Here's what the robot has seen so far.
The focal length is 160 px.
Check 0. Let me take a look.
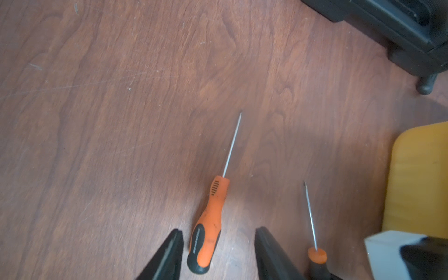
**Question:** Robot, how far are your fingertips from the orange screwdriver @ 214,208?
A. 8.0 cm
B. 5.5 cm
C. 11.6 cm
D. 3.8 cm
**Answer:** B. 5.5 cm

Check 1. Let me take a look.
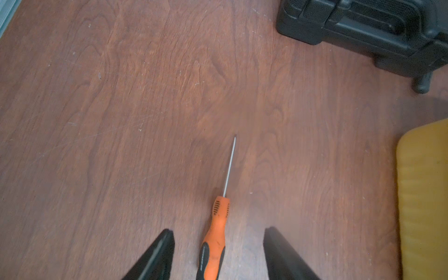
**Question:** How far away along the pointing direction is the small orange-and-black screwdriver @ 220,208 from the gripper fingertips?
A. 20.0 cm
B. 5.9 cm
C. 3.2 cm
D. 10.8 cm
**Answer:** B. 5.9 cm

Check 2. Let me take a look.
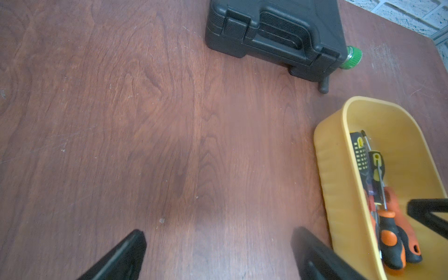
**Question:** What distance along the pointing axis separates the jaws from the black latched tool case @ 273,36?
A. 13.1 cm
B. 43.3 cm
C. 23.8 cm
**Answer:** C. 23.8 cm

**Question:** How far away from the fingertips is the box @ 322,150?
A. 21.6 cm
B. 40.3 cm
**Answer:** A. 21.6 cm

